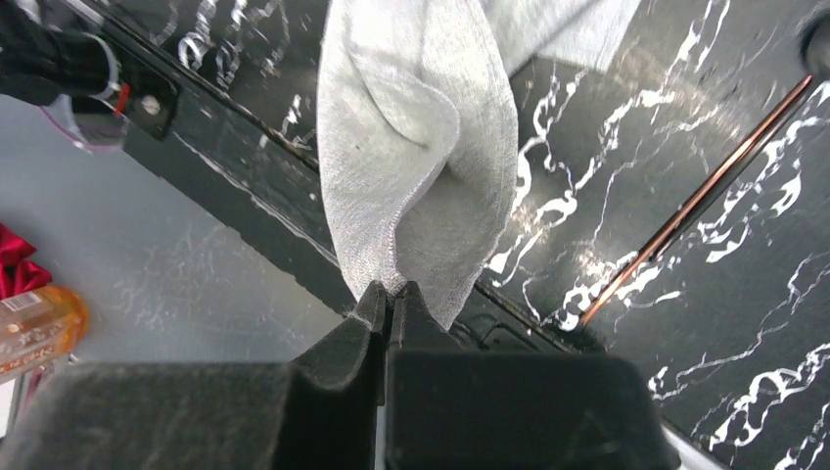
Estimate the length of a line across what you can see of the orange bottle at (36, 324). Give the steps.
True span ~ 9.5 cm
Opposite edges: (26, 293), (48, 360)
Span in pixels = sqrt((48 - 26)**2 + (360 - 293)**2) = 71 px
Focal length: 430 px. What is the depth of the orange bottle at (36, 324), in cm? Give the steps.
Depth = focal length * true span / span in pixels = 430 * 9.5 / 71 = 57.5 cm
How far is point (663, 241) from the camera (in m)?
0.33
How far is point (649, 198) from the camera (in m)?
0.33
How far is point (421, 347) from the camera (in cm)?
8.6
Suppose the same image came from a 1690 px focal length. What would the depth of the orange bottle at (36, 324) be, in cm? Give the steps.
Depth = focal length * true span / span in pixels = 1690 * 9.5 / 71 = 226.1 cm
